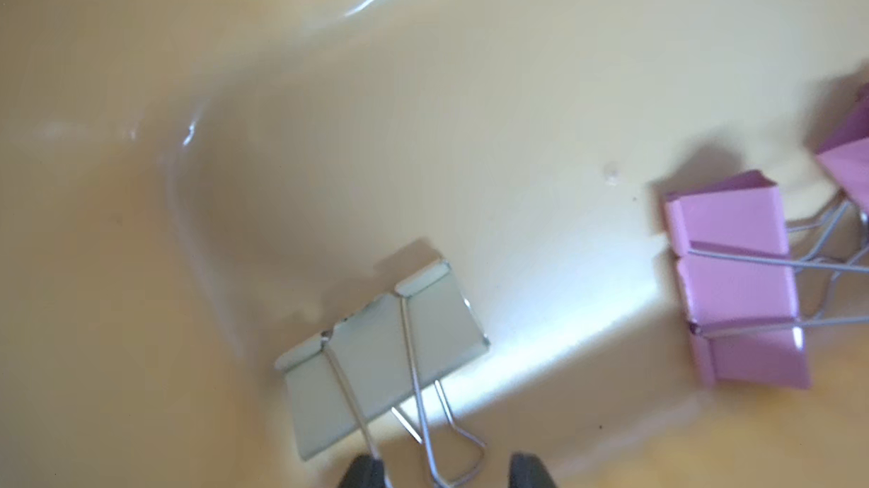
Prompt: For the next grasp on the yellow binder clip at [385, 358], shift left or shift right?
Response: left

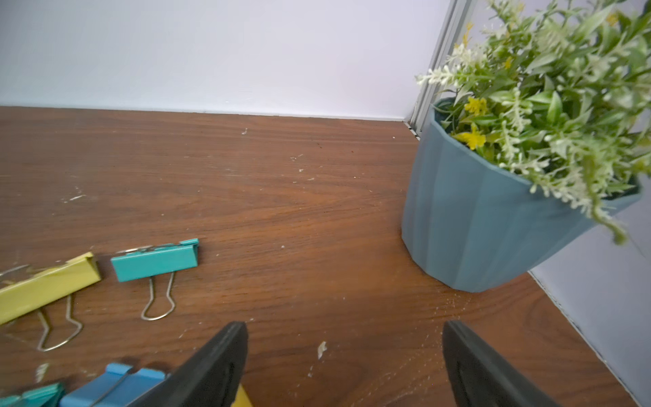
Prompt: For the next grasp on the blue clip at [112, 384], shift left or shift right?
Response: left

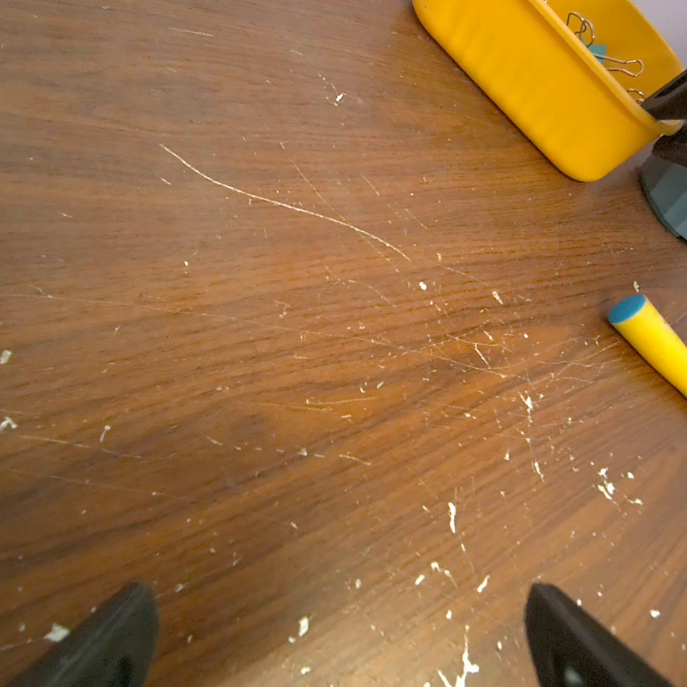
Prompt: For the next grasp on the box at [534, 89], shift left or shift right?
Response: right

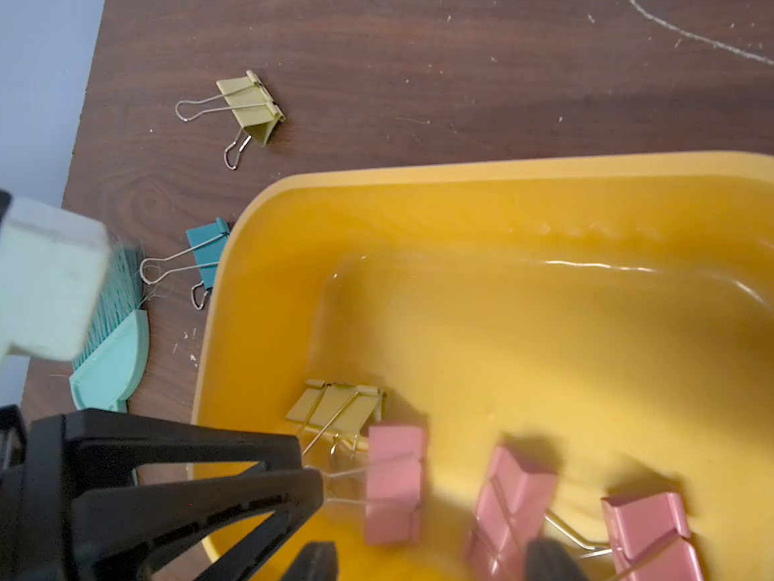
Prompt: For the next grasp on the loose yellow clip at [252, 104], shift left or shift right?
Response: left

